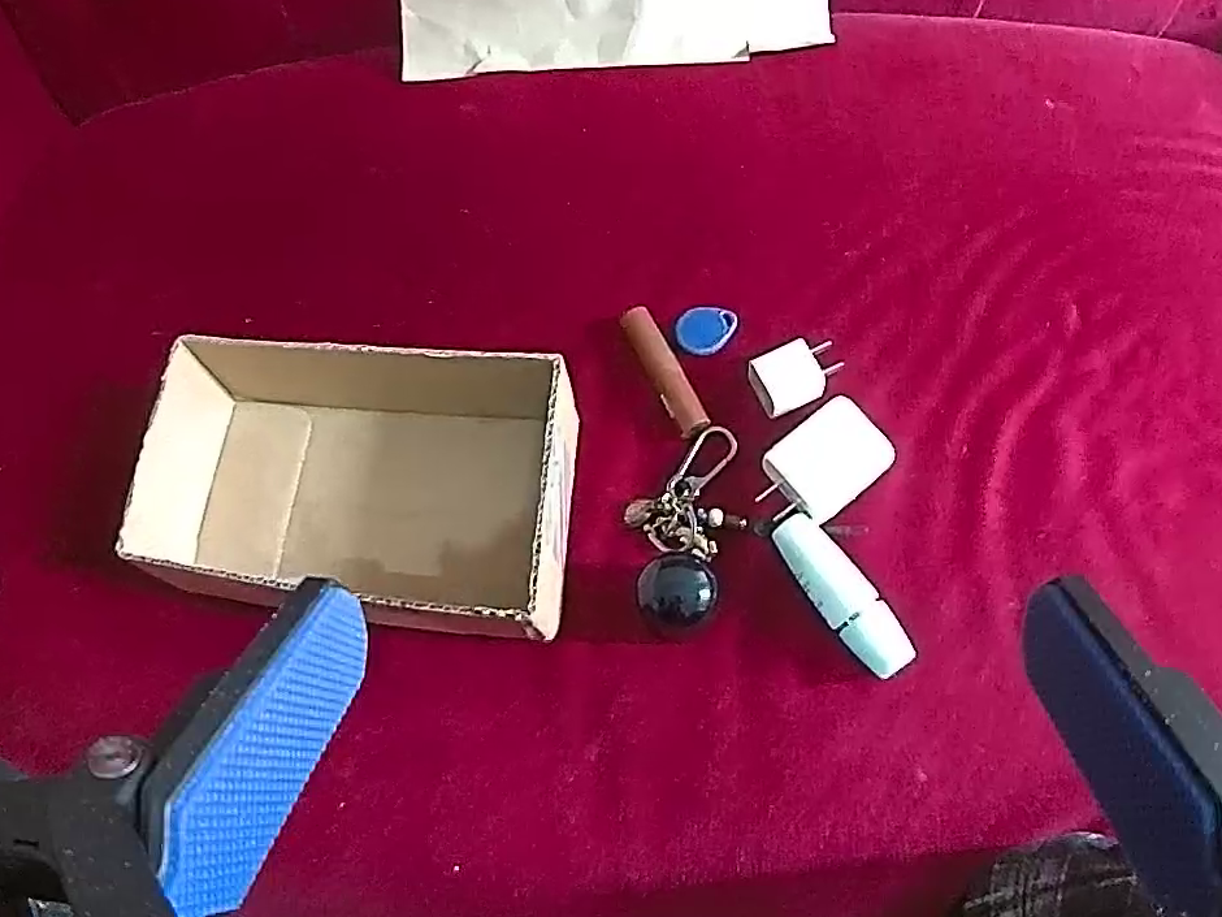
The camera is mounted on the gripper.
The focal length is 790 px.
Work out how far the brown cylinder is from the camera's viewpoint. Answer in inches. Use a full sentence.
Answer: The brown cylinder appears at a camera distance of 16.4 inches.
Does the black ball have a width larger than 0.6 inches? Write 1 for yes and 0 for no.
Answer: 1
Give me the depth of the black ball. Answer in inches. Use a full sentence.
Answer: From where the picture was taken, the black ball is about 13.2 inches away.
